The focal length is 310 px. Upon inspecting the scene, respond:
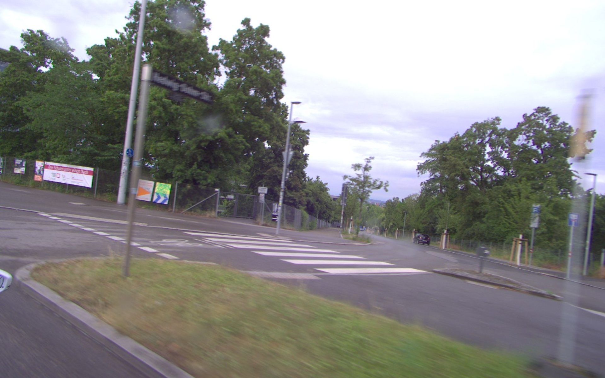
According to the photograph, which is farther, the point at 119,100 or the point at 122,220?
the point at 119,100

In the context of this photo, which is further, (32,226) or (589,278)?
(589,278)

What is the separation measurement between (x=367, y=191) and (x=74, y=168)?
17.7 metres

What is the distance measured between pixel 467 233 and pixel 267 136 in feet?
105

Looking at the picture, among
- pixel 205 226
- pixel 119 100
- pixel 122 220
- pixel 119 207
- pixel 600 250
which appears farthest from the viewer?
pixel 600 250

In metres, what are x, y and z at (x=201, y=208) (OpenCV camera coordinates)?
(-5.86, 0.59, 17.76)

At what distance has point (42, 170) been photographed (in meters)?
17.9

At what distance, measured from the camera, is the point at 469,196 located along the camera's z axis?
3841 centimetres

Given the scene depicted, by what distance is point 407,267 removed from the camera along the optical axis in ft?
33.7

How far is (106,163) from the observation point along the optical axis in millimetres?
17067

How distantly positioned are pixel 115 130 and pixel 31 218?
1115 centimetres

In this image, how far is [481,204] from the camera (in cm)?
3901

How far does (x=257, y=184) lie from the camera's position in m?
30.4

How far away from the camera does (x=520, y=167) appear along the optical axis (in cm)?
3142

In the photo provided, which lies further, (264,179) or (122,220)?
(264,179)

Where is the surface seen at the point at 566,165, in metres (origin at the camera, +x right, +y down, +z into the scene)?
(24.63, -2.89, 29.16)

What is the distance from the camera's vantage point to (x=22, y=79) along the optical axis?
60.7 feet

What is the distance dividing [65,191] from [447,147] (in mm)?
41082

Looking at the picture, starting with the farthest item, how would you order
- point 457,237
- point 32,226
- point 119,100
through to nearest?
point 457,237, point 119,100, point 32,226

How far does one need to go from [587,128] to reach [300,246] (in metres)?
9.64

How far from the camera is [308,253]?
33.5ft

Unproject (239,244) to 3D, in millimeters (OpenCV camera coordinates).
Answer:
(-2044, 1454, 9884)

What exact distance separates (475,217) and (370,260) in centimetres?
3608
